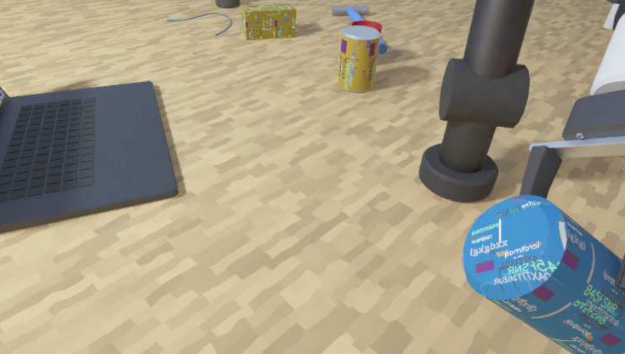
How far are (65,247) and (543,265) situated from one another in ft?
1.521

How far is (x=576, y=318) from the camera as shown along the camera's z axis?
23.1cm

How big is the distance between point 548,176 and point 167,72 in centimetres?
74.4

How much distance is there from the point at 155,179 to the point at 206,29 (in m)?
0.667

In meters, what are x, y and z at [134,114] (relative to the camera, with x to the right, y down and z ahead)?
(-0.293, -0.103, 0.678)

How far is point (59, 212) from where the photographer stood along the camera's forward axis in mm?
486

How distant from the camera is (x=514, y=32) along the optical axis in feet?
1.459

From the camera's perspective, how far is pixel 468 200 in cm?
54.3

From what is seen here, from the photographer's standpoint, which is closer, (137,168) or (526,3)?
(526,3)

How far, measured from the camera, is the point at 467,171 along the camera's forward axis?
1.776 ft

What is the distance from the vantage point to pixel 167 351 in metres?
0.368

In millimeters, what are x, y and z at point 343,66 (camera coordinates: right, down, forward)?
(58, -211, 785)

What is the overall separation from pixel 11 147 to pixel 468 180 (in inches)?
24.88

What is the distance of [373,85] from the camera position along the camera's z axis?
32.32 inches

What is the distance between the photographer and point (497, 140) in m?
0.681
